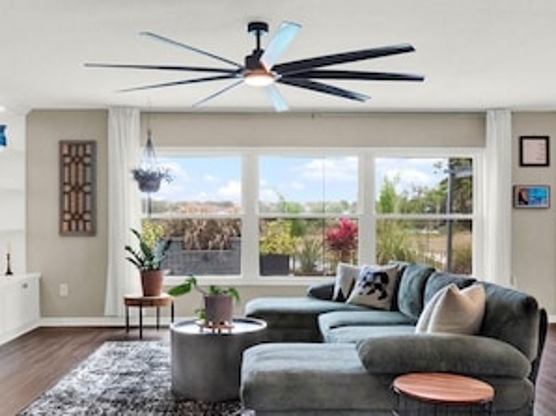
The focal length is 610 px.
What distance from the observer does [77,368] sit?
485 centimetres

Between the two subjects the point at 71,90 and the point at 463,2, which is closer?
the point at 463,2

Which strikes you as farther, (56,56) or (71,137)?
(71,137)

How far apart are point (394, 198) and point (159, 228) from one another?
2.77m

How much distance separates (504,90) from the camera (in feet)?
19.7

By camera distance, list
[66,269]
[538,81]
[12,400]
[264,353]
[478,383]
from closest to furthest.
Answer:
[478,383] < [264,353] < [12,400] < [538,81] < [66,269]

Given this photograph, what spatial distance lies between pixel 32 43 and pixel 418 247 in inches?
188

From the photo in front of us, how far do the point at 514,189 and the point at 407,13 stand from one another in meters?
4.03

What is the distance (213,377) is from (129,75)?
2.72 meters

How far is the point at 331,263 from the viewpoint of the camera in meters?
7.12

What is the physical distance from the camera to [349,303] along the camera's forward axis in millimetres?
5284

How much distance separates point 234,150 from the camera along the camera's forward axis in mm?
6998

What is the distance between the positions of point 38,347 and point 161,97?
2.73 metres

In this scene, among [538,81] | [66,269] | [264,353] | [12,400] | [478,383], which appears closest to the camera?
[478,383]

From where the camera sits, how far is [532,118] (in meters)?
7.20

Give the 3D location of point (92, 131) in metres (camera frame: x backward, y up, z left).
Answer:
(-6.91, 0.87, 2.12)

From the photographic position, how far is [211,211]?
23.2 feet

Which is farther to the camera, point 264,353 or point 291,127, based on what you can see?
point 291,127

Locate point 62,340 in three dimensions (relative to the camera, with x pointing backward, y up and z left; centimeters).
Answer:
(-596, -132, 214)

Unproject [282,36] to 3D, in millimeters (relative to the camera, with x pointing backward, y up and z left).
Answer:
(-3238, 906, -23)

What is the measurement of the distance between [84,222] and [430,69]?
4.12 meters

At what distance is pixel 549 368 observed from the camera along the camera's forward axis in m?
5.00

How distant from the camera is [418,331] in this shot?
138 inches
